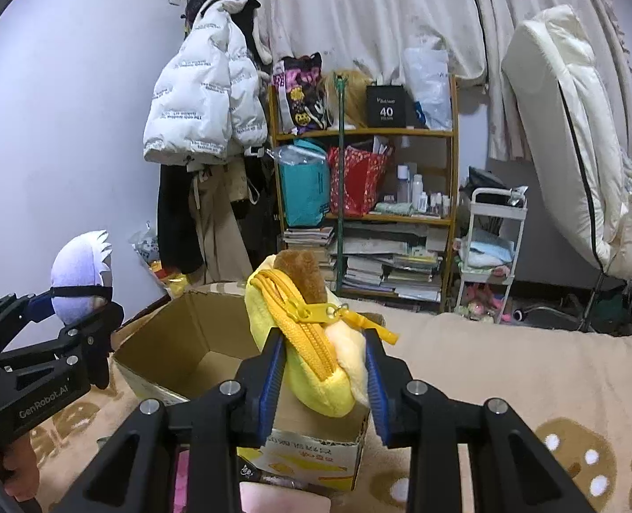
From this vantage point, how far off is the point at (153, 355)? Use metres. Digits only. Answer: 0.262
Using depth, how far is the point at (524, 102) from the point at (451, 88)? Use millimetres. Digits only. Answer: 312
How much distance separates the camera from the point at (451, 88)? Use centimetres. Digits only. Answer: 73.6
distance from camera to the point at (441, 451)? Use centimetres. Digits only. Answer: 4.7
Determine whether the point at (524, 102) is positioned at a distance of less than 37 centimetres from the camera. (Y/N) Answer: N
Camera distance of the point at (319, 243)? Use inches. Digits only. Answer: 43.3
